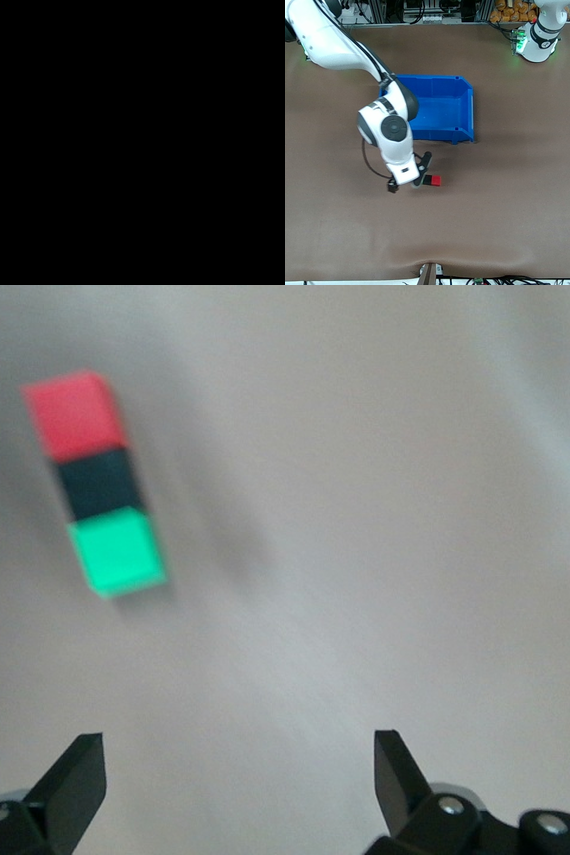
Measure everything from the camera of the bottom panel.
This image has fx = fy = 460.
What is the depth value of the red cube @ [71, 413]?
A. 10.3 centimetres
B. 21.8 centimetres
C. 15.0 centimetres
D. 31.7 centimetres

B. 21.8 centimetres

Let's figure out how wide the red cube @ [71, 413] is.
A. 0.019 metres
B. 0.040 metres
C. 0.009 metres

B. 0.040 metres

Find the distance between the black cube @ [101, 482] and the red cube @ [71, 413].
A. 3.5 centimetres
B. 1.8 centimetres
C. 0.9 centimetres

A. 3.5 centimetres

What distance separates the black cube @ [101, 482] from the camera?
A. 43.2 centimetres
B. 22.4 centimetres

B. 22.4 centimetres

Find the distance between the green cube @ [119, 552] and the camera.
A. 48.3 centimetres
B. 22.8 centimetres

B. 22.8 centimetres

